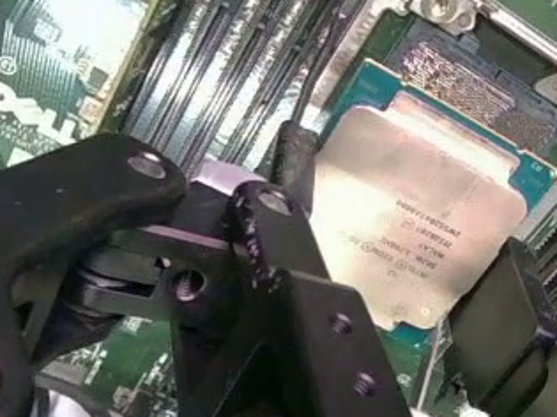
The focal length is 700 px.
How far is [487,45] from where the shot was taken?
0.18 meters

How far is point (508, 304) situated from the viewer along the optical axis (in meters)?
0.13

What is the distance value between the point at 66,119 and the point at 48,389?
0.11m

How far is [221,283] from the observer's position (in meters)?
0.11

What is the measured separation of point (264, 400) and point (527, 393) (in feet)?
0.18

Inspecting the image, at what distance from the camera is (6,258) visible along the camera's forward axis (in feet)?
0.26

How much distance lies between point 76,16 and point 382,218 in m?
0.10

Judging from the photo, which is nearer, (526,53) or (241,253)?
(241,253)

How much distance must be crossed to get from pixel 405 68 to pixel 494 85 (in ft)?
0.08

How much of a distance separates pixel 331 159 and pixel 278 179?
0.01 metres

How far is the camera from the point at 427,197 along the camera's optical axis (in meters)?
0.14

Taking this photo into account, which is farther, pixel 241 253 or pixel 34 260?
pixel 241 253

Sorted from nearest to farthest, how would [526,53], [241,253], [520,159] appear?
[241,253] < [520,159] < [526,53]

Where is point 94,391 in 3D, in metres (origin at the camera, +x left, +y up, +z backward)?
(0.065, -0.065, -0.253)

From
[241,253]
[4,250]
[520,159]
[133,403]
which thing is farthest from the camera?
[133,403]

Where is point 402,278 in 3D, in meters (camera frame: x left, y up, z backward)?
(-0.026, -0.015, -0.146)

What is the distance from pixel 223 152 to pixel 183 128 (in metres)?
0.01

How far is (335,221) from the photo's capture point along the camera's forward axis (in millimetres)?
142

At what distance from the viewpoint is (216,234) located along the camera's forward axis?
111 millimetres

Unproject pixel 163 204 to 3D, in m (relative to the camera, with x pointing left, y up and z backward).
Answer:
(0.017, 0.001, -0.105)

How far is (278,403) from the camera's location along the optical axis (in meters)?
0.08

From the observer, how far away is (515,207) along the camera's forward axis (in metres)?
0.14

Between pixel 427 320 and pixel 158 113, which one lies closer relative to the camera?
pixel 427 320
